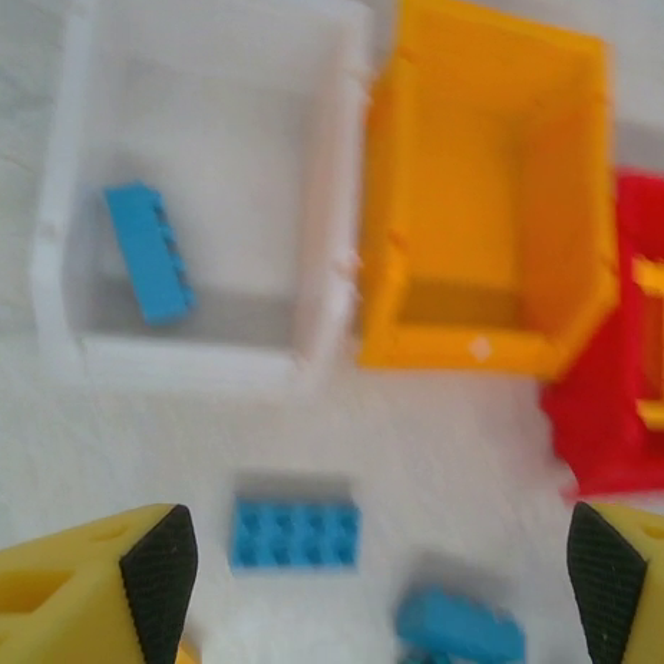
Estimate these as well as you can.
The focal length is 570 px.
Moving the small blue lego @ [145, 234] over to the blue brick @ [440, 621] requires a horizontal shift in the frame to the right.
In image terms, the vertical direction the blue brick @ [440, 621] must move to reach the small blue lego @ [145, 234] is up.
